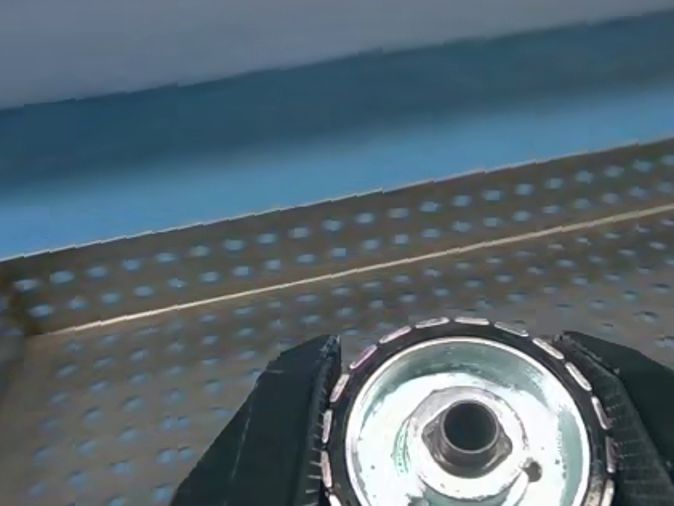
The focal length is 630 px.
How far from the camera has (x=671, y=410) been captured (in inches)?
2.77

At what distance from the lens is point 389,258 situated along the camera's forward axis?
305 millimetres

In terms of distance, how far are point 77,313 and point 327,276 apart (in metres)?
0.12

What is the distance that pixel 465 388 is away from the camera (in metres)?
0.08

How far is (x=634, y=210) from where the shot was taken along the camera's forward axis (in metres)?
0.31

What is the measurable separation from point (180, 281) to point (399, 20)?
323 millimetres

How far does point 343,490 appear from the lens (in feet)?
0.25

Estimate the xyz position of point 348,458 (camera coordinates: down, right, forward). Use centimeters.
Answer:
(2.6, 0.2, 7.9)

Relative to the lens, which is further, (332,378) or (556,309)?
(556,309)

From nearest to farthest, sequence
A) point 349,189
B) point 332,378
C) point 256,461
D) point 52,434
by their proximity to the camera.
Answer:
point 256,461 → point 332,378 → point 52,434 → point 349,189

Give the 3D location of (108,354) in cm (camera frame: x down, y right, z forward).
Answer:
(4.5, -9.9, 28.1)

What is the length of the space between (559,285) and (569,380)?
0.687ft

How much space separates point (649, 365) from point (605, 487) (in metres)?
0.02

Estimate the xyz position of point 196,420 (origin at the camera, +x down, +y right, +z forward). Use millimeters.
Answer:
(65, -54, 245)

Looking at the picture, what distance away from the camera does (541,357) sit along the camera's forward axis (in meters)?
0.08

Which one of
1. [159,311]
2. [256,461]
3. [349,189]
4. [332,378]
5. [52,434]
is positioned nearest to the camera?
[256,461]

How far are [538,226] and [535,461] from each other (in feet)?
0.81

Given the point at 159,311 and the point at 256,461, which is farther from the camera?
the point at 159,311

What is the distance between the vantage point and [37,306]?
28.9cm

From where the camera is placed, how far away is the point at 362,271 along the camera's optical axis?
0.30 meters

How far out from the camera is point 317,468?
7.3cm

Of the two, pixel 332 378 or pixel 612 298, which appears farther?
pixel 612 298

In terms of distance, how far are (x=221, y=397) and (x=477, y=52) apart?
0.37m
